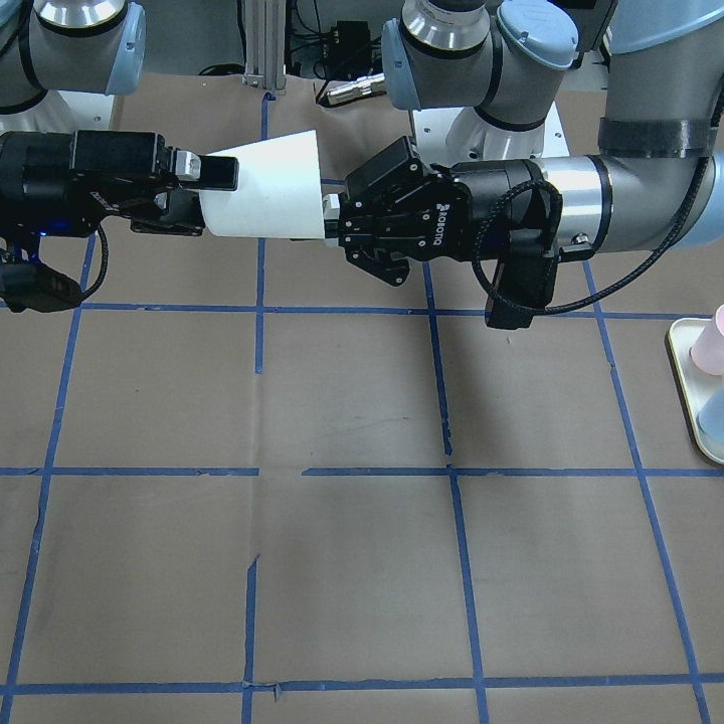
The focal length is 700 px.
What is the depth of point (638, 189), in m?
0.511
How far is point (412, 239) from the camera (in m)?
0.535
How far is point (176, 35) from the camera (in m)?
2.295
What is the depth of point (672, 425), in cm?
90.6
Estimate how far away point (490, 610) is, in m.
0.783
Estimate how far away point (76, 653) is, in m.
0.743
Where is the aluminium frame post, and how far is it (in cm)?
(263, 20), 109.2 cm
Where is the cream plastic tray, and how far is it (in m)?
(694, 384), 0.936 m
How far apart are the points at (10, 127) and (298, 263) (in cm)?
46.2
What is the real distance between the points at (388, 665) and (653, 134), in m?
0.567
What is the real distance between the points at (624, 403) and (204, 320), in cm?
56.9
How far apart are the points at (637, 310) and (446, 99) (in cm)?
40.0
